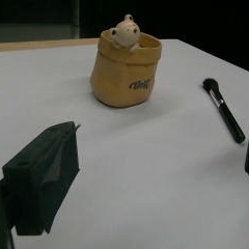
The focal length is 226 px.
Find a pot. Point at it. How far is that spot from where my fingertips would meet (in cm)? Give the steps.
Where the fingertips would meet: at (159, 139), depth ≈ 11.4 cm
Pot: at (124, 70), depth ≈ 25.6 cm
Ahead = object depth - fingertip depth = 25.6 - 11.4 = 14.2 cm
Right of the fingertips ≈ -2.7 cm
Down from the fingertips ≈ -6.9 cm
Total distance = sqrt(ahead^2 + right^2 + down^2) = sqrt(14.2^2 + (-2.7)^2 + (-6.9)^2) = 16.0 cm
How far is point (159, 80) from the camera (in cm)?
37.9
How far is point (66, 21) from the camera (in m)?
1.640
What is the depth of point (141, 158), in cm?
22.2
